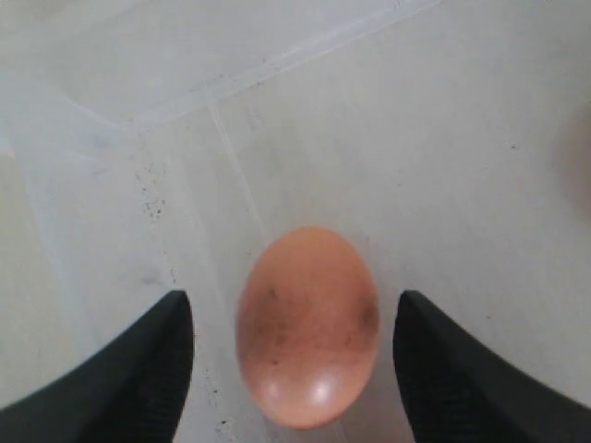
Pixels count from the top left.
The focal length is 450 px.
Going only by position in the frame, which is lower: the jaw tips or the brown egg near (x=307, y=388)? the brown egg near (x=307, y=388)
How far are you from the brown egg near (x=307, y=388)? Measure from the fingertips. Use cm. 1.6 centimetres
